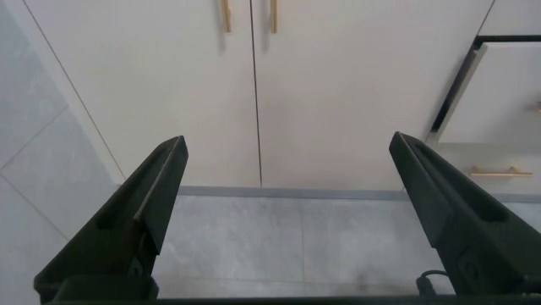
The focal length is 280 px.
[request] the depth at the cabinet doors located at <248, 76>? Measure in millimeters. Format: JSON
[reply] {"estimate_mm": 559}
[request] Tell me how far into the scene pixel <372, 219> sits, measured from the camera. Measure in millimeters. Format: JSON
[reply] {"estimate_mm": 864}
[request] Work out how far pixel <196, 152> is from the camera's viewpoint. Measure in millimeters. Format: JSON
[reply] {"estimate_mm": 719}
